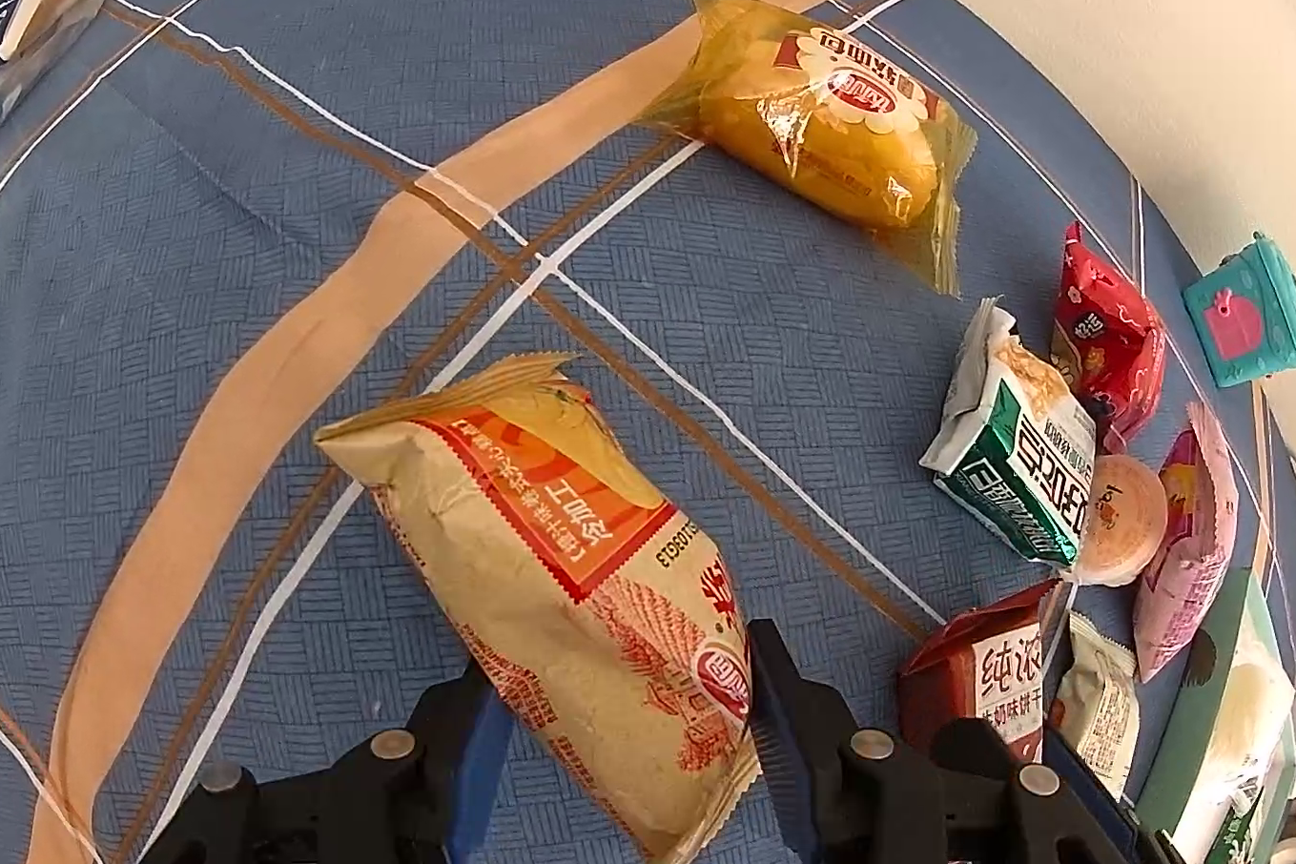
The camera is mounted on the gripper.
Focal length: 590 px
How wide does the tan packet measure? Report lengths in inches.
Somewhere near 1.7 in.
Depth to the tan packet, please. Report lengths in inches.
It's roughly 3.3 in from the lens.
